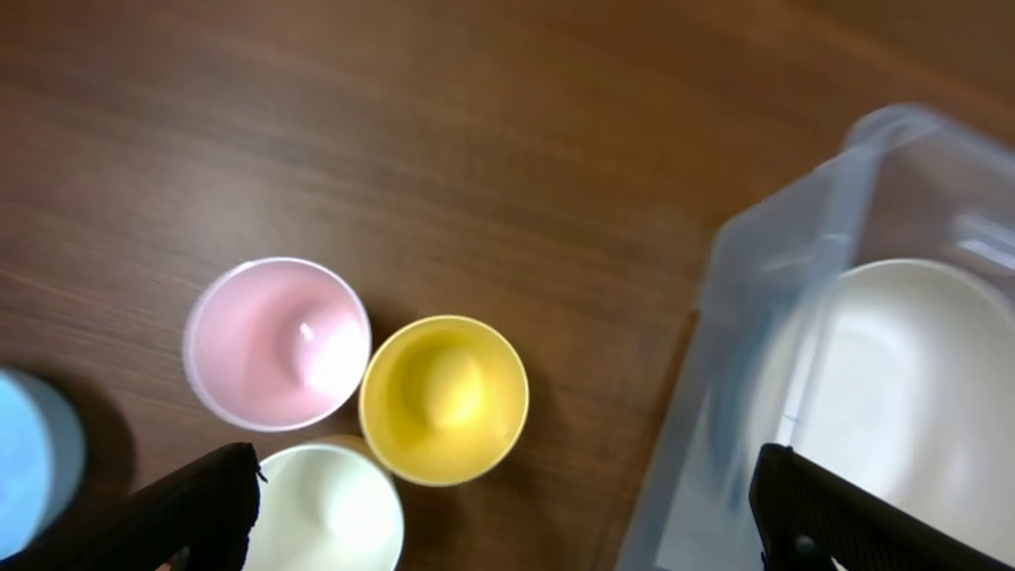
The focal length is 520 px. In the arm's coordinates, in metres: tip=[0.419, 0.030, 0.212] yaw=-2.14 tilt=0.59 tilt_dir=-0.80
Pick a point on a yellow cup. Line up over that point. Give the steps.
Yellow cup: pixel (446, 386)
Spot straight below the gripper: (449, 385)
Offset right in the image ~ -0.002 m
Offset up in the image ~ -0.001 m
Image right, in the arm's axes = (cos(yaw), sin(yaw)) = (cos(-2.14), sin(-2.14)) = (-0.539, -0.842)
Image up, in the arm's axes = (-sin(yaw), cos(yaw)) = (0.842, -0.539)
Move = offset right * image right + offset up * image up = -0.002 * (-0.539, -0.842) + (-0.001) * (0.842, -0.539) = (0.000, 0.002) m
New position = tip + move = (0.419, 0.030) + (0.000, 0.002) = (0.419, 0.032) m
Distance to move = sqrt(0.000**2 + 0.002**2) = 0.002 m
Lined up to begin with (within 0.02 m)? 0.002 < 0.02, so yes
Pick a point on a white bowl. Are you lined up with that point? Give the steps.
White bowl: pixel (329, 528)
Spot straight below the gripper: (449, 385)
Offset right in the image ~ -0.066 m
Offset up in the image ~ -0.080 m
Image right, in the arm's axes = (cos(yaw), sin(yaw)) = (cos(-2.14), sin(-2.14)) = (-0.539, -0.842)
Image up, in the arm's axes = (-sin(yaw), cos(yaw)) = (0.842, -0.539)
Move = offset right * image right + offset up * image up = -0.066 * (-0.539, -0.842) + (-0.080) * (0.842, -0.539) = (-0.032, 0.099) m
New position = tip + move = (0.419, 0.030) + (-0.032, 0.099) = (0.387, 0.129) m
Distance to move = sqrt((-0.032)**2 + 0.099**2) = 0.104 m
Lined up (within 0.02 m)? 0.104 >= 0.02, so no
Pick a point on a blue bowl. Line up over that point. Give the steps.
Blue bowl: pixel (40, 427)
Spot straight below the gripper: (449, 385)
Offset right in the image ~ -0.196 m
Offset up in the image ~ -0.018 m
Image right, in the arm's axes = (cos(yaw), sin(yaw)) = (cos(-2.14), sin(-2.14)) = (-0.539, -0.842)
Image up, in the arm's axes = (-sin(yaw), cos(yaw)) = (0.842, -0.539)
Move = offset right * image right + offset up * image up = -0.196 * (-0.539, -0.842) + (-0.018) * (0.842, -0.539) = (0.090, 0.175) m
New position = tip + move = (0.419, 0.030) + (0.090, 0.175) = (0.509, 0.205) m
Distance to move = sqrt(0.090**2 + 0.175**2) = 0.197 m
Lined up to begin with (within 0.02 m)? 0.197 >= 0.02, so no
